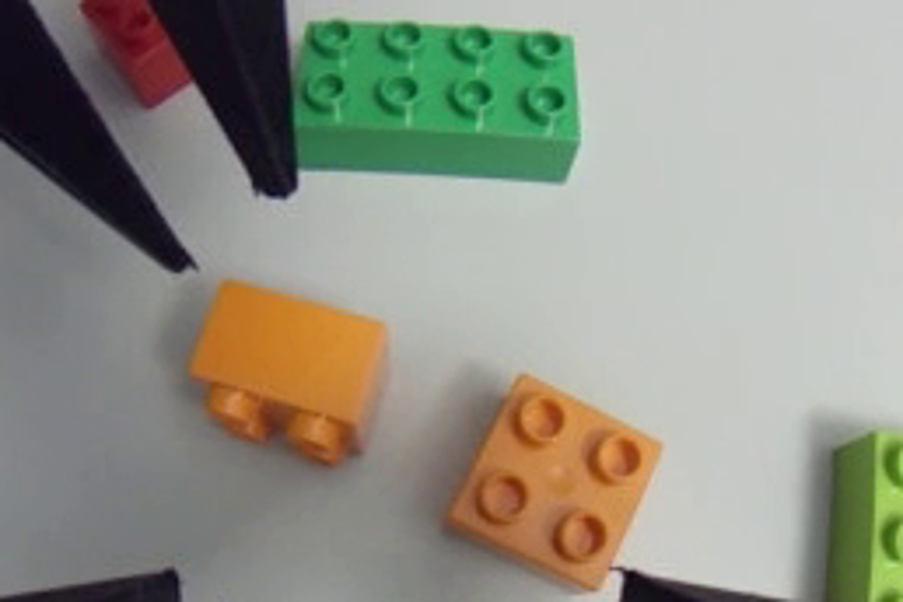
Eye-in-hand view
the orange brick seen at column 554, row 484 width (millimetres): 30
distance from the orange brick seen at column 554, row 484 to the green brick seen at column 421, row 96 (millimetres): 86
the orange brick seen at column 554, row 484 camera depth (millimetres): 144
